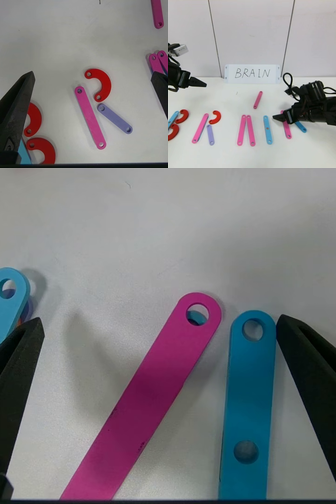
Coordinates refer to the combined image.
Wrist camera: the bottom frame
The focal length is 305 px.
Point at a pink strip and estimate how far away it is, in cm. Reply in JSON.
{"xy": [144, 397], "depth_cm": 12.8}
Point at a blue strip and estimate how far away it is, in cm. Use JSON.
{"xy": [248, 391], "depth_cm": 12.5}
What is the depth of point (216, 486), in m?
0.131
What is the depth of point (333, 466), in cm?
8.8
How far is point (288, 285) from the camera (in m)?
0.131
